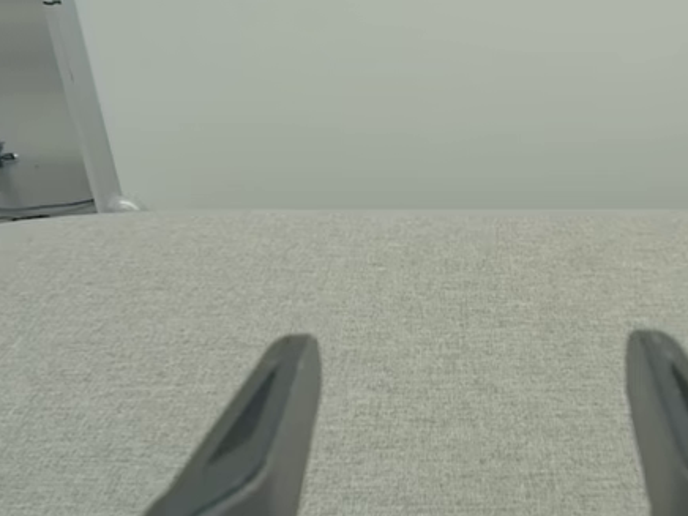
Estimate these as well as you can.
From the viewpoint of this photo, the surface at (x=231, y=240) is 41 cm away.
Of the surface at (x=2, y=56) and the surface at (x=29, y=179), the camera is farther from the surface at (x=2, y=56).
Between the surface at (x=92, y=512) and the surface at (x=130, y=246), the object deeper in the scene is the surface at (x=130, y=246).
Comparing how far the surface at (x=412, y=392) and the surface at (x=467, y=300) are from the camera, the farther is the surface at (x=467, y=300).
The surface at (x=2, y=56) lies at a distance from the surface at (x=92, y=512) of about 205 cm.
